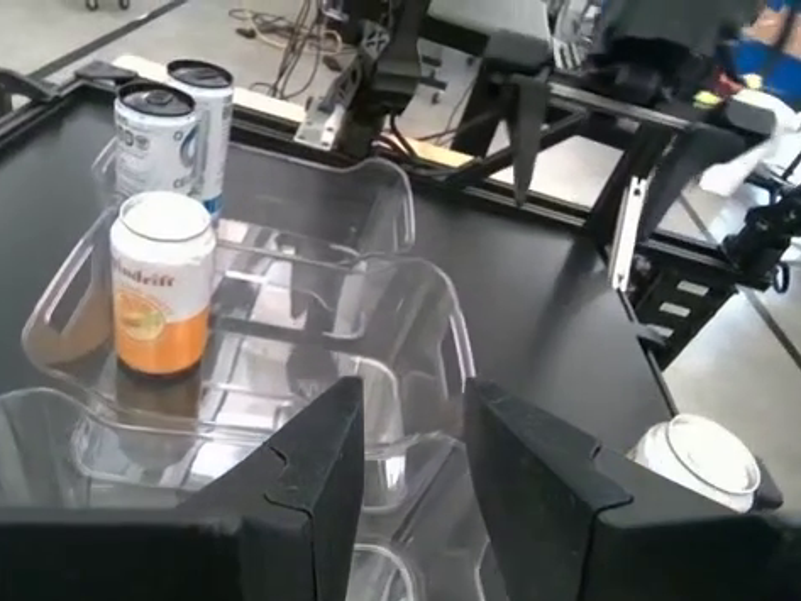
In the pointing direction, the distance still to close between the jaws and the orange can is 23.4 centimetres.
For the fingers to line up with the orange can, the hand should shift 13.7 centimetres left.
